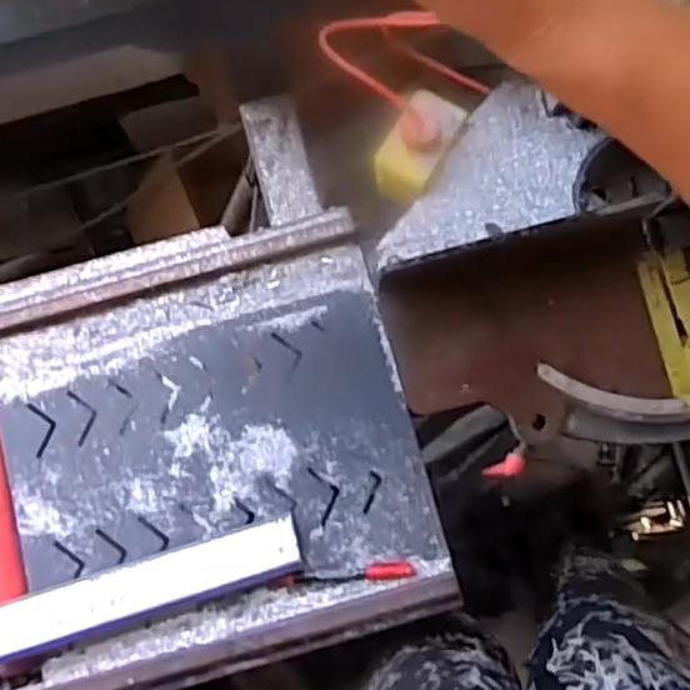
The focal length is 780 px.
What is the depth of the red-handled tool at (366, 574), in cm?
73.8
